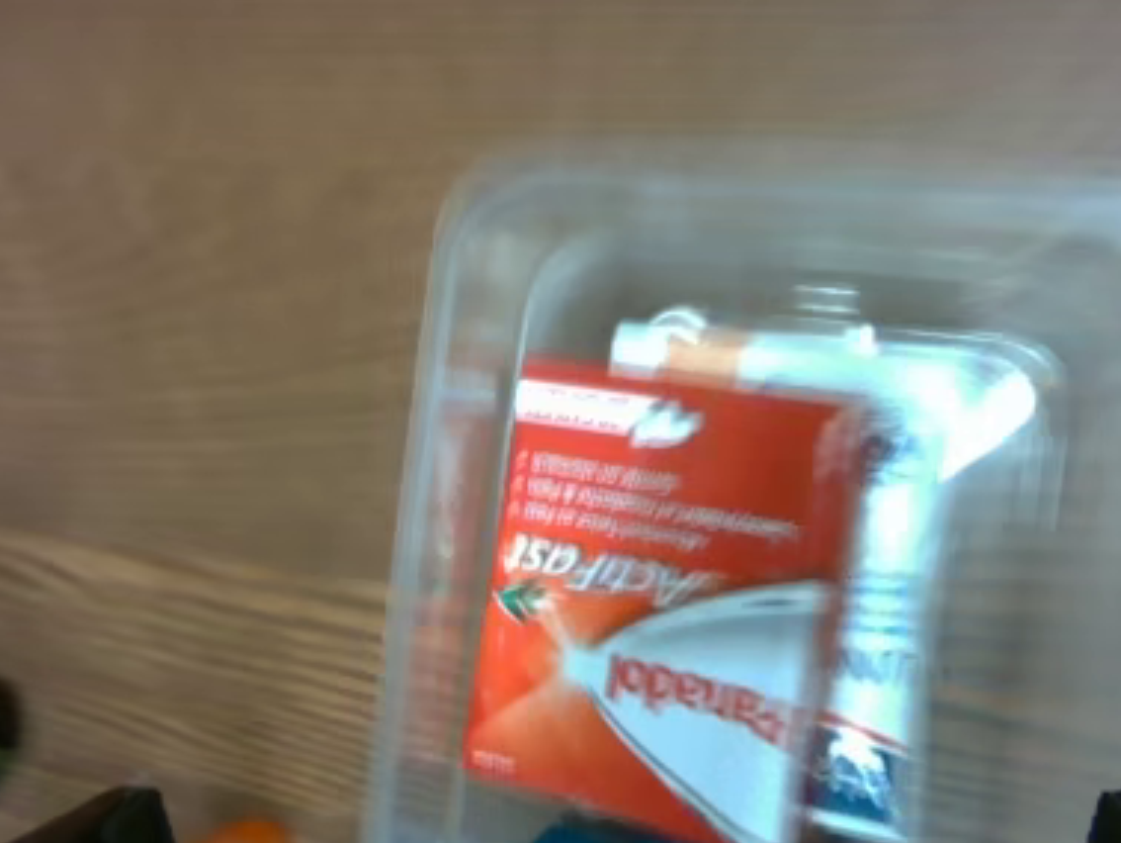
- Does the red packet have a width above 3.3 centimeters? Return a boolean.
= True
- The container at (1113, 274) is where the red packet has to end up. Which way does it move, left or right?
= right
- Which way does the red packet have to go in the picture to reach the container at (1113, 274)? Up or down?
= up
